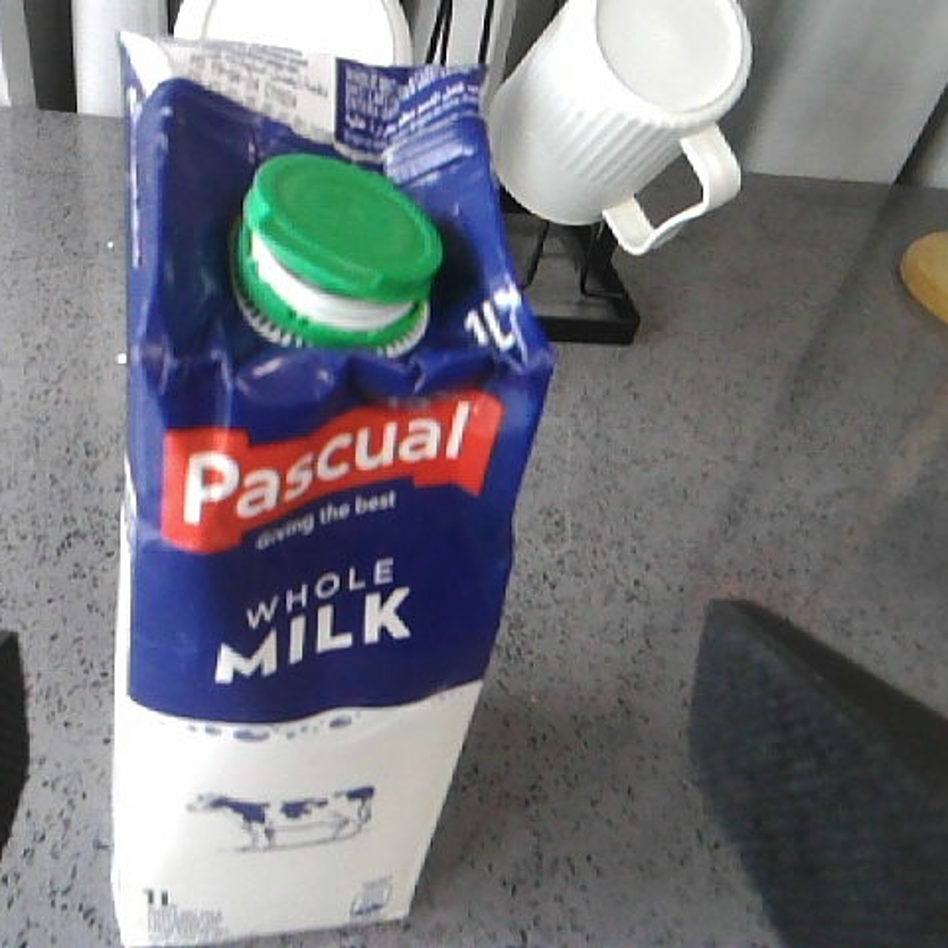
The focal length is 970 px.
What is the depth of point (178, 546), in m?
0.144
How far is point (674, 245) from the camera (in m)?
0.572
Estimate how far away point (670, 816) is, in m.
0.295
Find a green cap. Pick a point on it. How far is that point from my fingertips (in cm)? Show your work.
Where the fingertips would meet: pixel (379, 711), depth ≈ 11.6 cm
Green cap: pixel (332, 218), depth ≈ 14.1 cm
Forward = object depth − fingertip depth = 14.1 − 11.6 = 2.5 cm
Right of the fingertips ≈ -0.7 cm
Down from the fingertips ≈ -6.4 cm
Distance = √(forward² + right² + down²) = √(2.5² + (-0.7)² + (-6.4)²) = 6.9 cm
